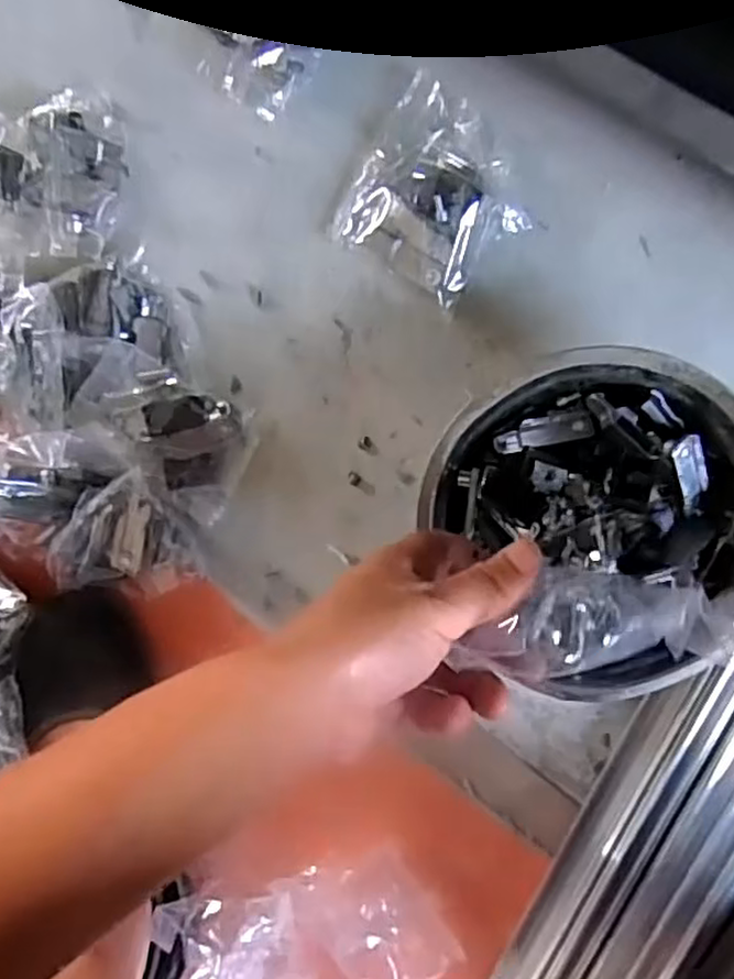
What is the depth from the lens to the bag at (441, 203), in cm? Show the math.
Edges: (468, 100), (365, 252)
True size across the line of sight ≈ 10.2 cm
Apparent size = √((468 - 365)² + (252 - 100)²) = 184 px
Focal length ≈ 750 px
Depth = focal length · true size / apparent size = 750 · 10.2 / 184 = 41.6 cm
